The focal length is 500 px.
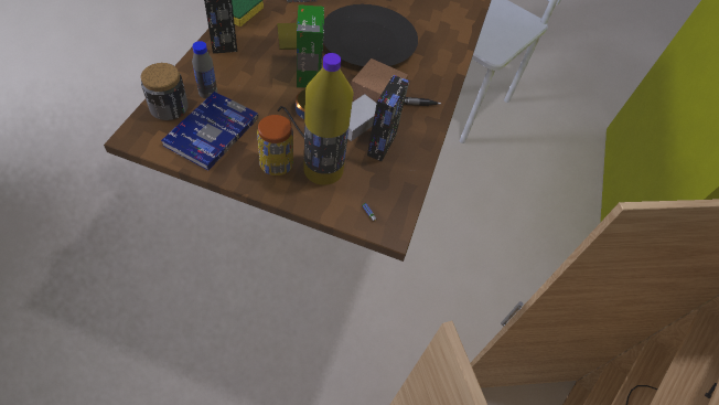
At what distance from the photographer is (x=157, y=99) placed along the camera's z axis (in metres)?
1.075

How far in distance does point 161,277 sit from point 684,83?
1.942 m

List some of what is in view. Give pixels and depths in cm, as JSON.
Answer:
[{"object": "plate", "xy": [369, 34], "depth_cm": 137.4}, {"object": "box", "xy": [218, 7], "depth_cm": 116.6}, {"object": "jar", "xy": [276, 145], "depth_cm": 99.6}]

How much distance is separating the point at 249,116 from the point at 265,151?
171 millimetres

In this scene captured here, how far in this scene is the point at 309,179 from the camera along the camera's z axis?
42.71 inches

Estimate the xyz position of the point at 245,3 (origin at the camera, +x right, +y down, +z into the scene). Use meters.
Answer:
(-0.315, -0.546, 1.352)

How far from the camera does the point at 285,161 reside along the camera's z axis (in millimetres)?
1047

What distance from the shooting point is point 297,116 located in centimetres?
118.4

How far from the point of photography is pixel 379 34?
1378mm

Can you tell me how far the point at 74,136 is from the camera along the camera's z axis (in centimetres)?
207.1

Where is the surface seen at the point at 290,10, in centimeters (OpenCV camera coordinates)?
(-19.8, -54.8, 140.6)

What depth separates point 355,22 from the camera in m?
1.398

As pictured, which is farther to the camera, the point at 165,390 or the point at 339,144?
the point at 165,390

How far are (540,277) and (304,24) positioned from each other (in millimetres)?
1339

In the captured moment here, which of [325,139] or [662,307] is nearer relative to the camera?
[325,139]

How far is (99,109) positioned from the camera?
216.3 centimetres

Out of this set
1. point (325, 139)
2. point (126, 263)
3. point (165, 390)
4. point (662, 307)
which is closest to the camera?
point (325, 139)

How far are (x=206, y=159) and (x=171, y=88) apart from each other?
0.174 metres
